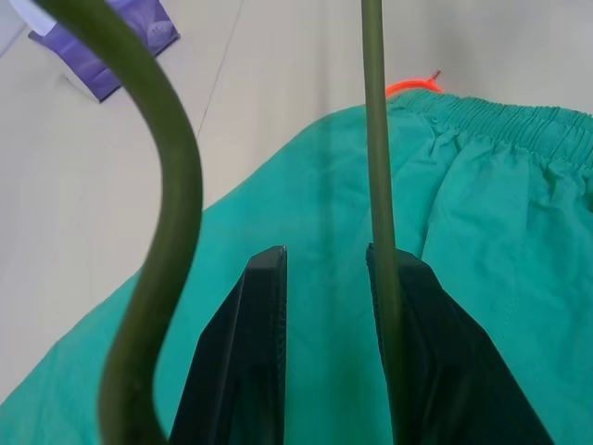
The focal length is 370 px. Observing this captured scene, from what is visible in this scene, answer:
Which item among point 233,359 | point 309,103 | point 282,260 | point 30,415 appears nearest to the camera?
point 233,359

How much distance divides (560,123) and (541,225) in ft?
0.200

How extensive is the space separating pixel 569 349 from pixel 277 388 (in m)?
0.136

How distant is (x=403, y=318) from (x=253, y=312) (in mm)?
29

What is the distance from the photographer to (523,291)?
156 mm

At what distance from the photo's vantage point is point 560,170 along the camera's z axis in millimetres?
178

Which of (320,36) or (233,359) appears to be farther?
(320,36)

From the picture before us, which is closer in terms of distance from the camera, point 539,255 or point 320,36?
point 539,255

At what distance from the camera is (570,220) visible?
16.3 centimetres

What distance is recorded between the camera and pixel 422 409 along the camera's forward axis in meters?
0.062

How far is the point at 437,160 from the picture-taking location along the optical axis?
203mm

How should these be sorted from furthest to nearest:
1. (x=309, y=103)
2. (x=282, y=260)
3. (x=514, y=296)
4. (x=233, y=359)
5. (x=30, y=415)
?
(x=309, y=103), (x=30, y=415), (x=514, y=296), (x=282, y=260), (x=233, y=359)

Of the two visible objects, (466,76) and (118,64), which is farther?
(466,76)

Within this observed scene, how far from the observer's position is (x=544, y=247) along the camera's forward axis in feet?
0.533

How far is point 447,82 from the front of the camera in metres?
0.240

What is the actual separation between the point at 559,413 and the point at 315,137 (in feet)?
0.608

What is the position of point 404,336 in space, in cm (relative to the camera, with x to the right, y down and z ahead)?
(2.0, 2.1, 6.9)

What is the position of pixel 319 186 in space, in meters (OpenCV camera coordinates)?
(0.014, -0.022, 0.215)

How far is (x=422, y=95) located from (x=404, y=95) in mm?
13

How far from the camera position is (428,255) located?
0.569ft

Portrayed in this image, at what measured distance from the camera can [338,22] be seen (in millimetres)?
324

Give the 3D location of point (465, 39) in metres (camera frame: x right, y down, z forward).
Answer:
(0.120, -0.130, 0.255)
